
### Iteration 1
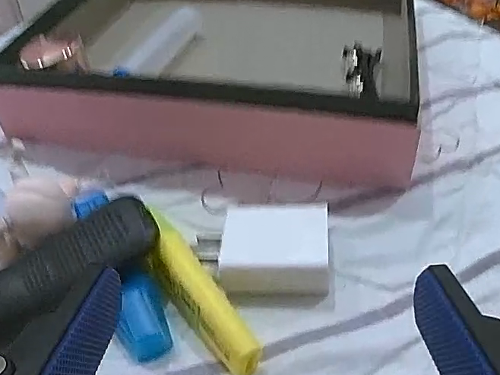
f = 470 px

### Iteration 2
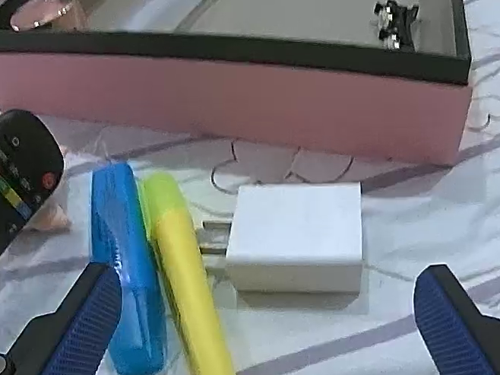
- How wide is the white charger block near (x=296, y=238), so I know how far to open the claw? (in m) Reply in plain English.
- The estimated width of the white charger block near (x=296, y=238) is 0.049 metres.
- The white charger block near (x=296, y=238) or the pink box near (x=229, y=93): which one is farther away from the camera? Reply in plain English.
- Of the two, the white charger block near (x=296, y=238) and the pink box near (x=229, y=93), the farther is the pink box.
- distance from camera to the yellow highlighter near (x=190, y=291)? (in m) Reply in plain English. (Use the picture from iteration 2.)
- From the lens, the yellow highlighter near (x=190, y=291) is about 0.156 metres away.
